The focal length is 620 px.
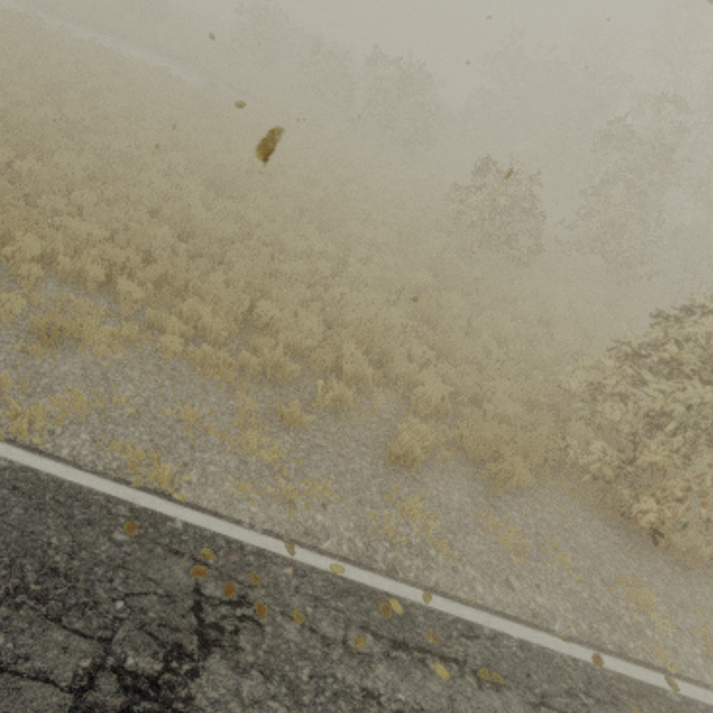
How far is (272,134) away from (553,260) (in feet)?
64.6

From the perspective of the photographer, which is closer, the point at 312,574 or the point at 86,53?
the point at 312,574

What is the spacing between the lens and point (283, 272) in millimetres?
11059

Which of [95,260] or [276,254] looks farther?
[276,254]

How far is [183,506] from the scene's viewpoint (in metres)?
6.10

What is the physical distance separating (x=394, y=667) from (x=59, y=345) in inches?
194

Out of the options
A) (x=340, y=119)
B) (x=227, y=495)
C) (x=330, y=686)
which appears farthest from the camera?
(x=340, y=119)

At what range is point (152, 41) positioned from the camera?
87.1 feet

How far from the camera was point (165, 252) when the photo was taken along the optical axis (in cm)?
1013

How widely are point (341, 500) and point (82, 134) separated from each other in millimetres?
10140

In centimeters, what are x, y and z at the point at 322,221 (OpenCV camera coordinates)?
(-81, -316, 1409)

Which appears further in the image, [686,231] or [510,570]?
[686,231]

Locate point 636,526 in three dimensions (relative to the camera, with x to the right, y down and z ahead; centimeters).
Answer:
(362, 213, 931)

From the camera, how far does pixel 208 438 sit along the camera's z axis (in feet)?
23.5

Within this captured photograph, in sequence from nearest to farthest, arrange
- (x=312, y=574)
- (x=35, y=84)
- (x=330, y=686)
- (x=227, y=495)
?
1. (x=330, y=686)
2. (x=312, y=574)
3. (x=227, y=495)
4. (x=35, y=84)

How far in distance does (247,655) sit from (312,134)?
750 inches

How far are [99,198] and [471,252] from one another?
926cm

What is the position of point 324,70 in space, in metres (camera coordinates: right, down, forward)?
(-1.36, -12.44, 25.39)

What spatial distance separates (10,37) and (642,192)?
63.7ft

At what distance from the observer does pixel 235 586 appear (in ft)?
18.4

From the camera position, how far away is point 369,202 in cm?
1681

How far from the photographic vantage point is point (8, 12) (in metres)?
18.9

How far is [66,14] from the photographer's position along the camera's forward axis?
24.8 metres
